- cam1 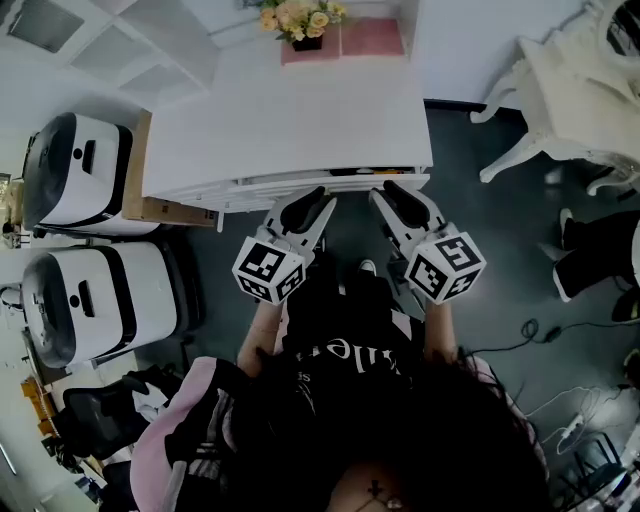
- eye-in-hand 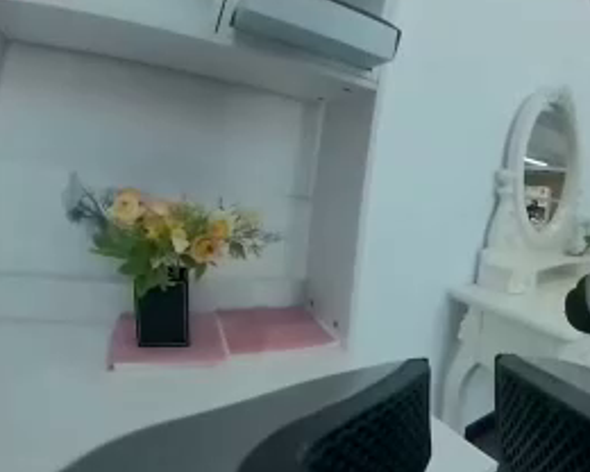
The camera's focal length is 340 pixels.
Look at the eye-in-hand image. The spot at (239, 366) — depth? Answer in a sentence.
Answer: The distance from the camera to the spot at (239, 366) is 619 millimeters.
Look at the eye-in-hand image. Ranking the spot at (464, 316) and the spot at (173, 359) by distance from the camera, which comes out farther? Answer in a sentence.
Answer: Out of the spot at (464, 316) and the spot at (173, 359), the one further from the camera is the spot at (464, 316).
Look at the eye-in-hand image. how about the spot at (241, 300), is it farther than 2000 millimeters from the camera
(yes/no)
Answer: No
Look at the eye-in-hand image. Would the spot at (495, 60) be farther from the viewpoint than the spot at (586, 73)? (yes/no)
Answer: No
